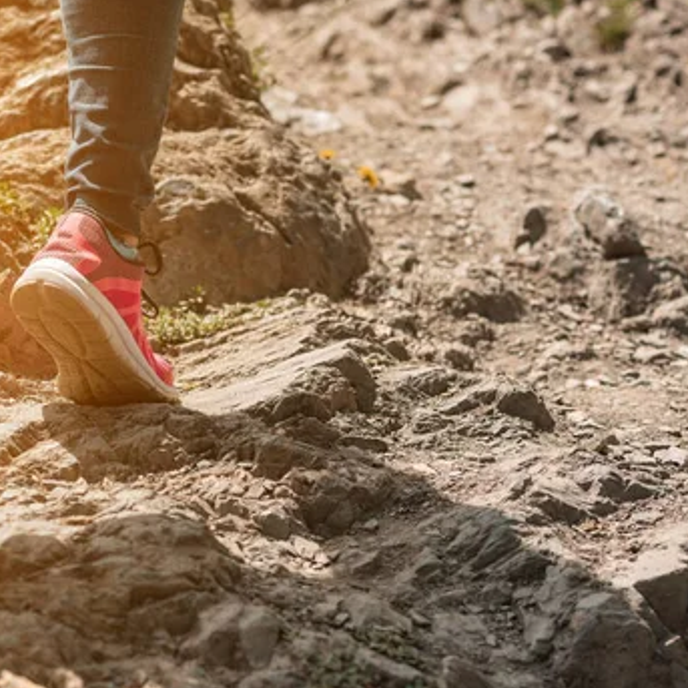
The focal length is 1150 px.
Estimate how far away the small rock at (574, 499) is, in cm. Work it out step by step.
Opposite edges: (525, 495), (614, 507)
Real span ≈ 21.4 cm
Apparent span = √((614 - 525)² + (507 - 495)²) = 90 px
Depth = focal length × real span / apparent span = 1150 × 21.4 / 90 = 273.4 cm
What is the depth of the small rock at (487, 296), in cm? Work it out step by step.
Opposite edges: (439, 298), (525, 312)
Real span ≈ 33.1 cm
Apparent span = √((525 - 439)² + (312 - 298)²) = 87 px
Depth = focal length × real span / apparent span = 1150 × 33.1 / 87 = 437.5 cm
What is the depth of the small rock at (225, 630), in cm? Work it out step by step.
Opposite edges: (181, 644), (277, 644)
Real span ≈ 17.8 cm
Apparent span = 277 - 181 = 96 px
Depth = focal length × real span / apparent span = 1150 × 17.8 / 96 = 213.2 cm
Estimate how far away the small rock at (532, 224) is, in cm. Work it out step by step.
Opposite edges: (543, 205), (515, 248)
Real span ≈ 21.9 cm
Apparent span = √((543 - 515)² + (248 - 205)²) = 51 px
Depth = focal length × real span / apparent span = 1150 × 21.9 / 51 = 493.8 cm
